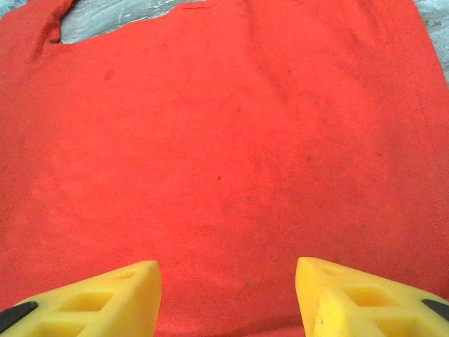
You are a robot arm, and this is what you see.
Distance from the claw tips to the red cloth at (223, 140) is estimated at 12 centimetres.
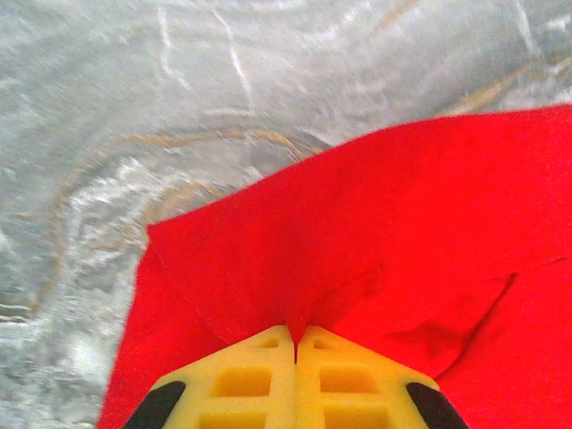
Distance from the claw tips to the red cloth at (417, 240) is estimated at 6 centimetres.
